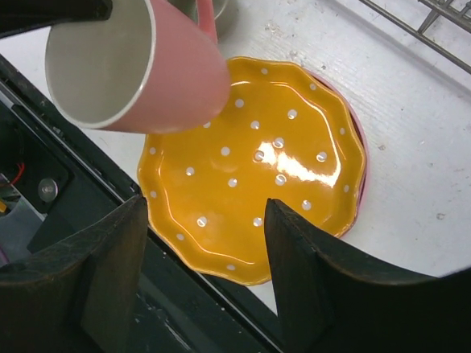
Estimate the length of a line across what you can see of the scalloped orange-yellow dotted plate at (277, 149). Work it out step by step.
True size ≈ 19.3 cm
Edge pixels: (174, 250), (340, 96)
Size in pixels = √((340 − 174)² + (250 − 96)²) = 226 px
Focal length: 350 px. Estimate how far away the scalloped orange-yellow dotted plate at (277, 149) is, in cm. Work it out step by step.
Distance = focal length × true size ÷ size in pixels = 350 × 19.3 ÷ 226 = 29.9 cm
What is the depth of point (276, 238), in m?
0.12
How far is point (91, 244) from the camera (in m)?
0.09
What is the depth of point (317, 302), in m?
0.08
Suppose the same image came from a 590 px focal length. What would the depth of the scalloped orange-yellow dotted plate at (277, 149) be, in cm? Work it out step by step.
Distance = focal length × true size ÷ size in pixels = 590 × 19.3 ÷ 226 = 50.4 cm
